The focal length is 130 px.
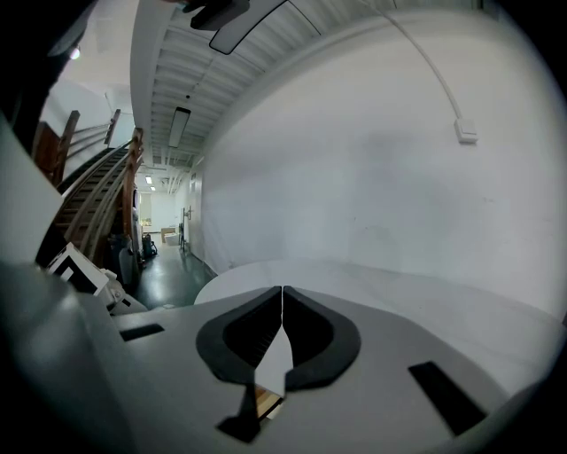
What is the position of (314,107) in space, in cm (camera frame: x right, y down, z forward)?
(16.9, -66.2, 61.5)

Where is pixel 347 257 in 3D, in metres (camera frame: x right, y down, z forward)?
(0.279, 0.147, 0.550)

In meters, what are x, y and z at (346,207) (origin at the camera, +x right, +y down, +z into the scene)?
(0.270, -0.074, 0.548)

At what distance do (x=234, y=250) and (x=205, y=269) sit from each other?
1301 millimetres

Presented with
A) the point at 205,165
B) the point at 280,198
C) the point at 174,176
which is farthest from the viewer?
the point at 174,176

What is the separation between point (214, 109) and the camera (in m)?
1.48

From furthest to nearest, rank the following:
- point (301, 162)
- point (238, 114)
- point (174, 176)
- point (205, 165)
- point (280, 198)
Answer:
1. point (174, 176)
2. point (205, 165)
3. point (238, 114)
4. point (280, 198)
5. point (301, 162)

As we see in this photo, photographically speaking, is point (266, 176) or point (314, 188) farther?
point (266, 176)

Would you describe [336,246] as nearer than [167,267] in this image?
Yes

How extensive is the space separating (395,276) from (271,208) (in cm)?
75.2

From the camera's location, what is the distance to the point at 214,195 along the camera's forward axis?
1.62 metres

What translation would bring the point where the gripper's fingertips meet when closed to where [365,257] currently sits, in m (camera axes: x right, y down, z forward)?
(0.341, 0.085, 0.390)

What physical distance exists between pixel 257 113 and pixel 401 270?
56.58 inches

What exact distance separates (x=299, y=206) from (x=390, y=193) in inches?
17.21

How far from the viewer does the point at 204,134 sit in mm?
2066

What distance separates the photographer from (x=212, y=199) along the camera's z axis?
168.7 centimetres

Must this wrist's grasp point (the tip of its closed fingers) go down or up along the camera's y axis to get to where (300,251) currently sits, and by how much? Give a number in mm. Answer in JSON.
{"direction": "down", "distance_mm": 97}

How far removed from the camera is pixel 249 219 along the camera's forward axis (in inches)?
41.98

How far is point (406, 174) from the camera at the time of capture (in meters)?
0.38

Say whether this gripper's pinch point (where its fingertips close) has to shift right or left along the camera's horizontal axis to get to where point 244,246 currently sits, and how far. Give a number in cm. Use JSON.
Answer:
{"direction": "left", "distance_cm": 33.3}

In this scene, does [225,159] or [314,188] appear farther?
[225,159]

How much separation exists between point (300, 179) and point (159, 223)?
5.52 metres

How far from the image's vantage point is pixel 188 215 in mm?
2782

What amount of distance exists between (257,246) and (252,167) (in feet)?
2.08

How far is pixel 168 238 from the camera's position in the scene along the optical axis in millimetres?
3393

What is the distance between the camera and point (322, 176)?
0.62 meters

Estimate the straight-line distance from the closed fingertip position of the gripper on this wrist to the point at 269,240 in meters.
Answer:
0.80
